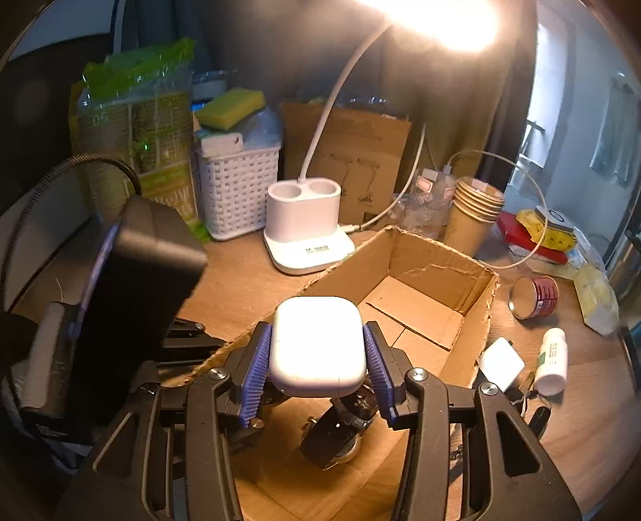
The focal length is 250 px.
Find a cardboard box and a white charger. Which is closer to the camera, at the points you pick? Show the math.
Cardboard box: pixel (361, 145), depth: about 28.8 cm
White charger: pixel (317, 355), depth: about 9.9 cm
Compare the depths: 9.9 < 28.8
Closer to the camera: white charger
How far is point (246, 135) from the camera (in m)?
0.260
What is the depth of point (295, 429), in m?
0.150
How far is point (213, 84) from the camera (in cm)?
34.8
